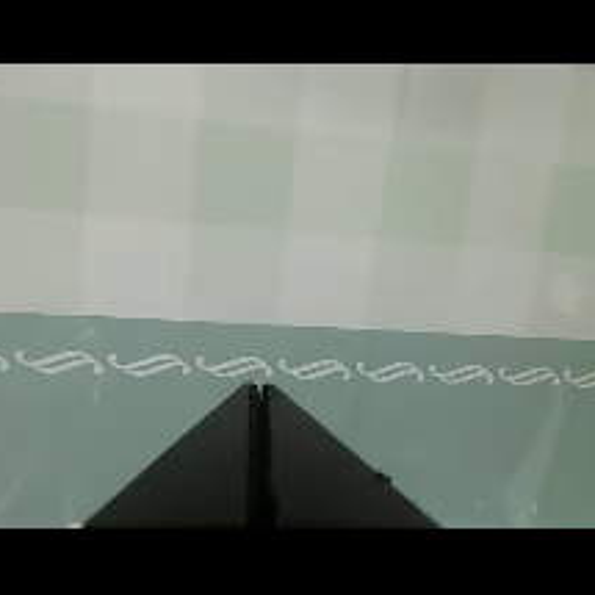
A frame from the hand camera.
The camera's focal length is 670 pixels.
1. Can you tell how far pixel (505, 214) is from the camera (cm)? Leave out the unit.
29.2
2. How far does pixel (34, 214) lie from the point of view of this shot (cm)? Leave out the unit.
24.2
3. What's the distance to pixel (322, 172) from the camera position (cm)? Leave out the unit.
26.8
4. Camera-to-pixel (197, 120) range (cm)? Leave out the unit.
25.2
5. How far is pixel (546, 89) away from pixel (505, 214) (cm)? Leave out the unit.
5.4
